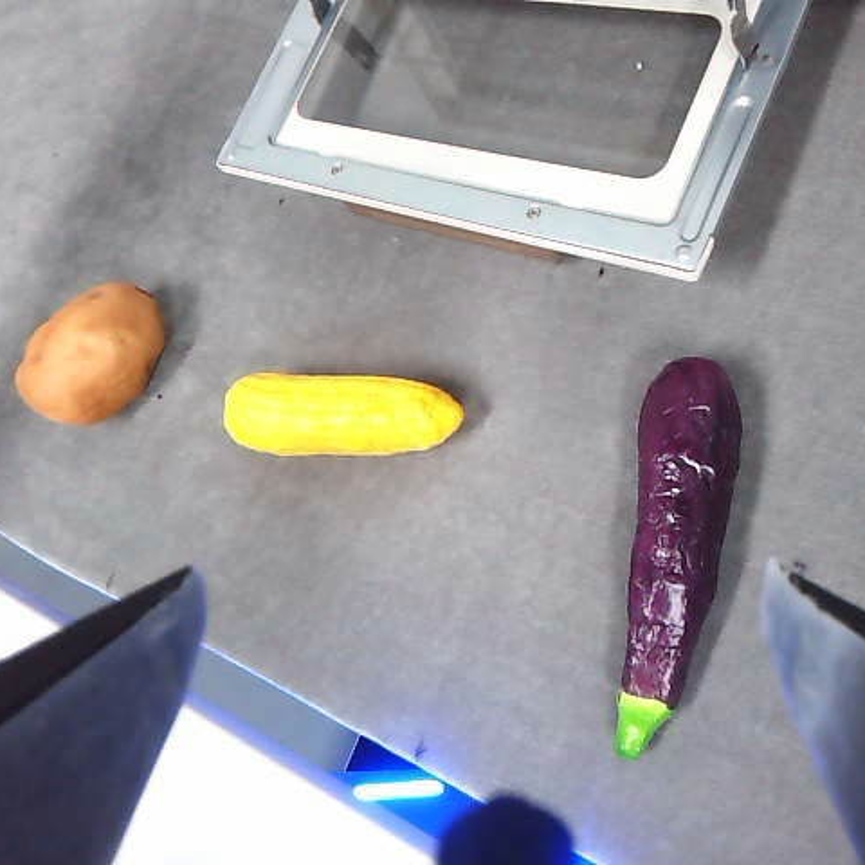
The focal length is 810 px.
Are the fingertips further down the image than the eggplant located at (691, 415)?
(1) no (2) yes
(2) yes
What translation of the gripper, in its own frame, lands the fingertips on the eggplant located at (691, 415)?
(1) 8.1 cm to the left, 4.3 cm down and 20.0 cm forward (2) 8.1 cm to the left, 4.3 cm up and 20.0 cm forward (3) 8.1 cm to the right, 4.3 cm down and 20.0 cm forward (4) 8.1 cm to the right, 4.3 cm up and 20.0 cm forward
(3) 8.1 cm to the right, 4.3 cm down and 20.0 cm forward
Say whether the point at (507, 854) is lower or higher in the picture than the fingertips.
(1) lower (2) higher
(1) lower
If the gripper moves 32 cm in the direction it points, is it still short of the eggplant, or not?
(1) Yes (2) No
(2) No
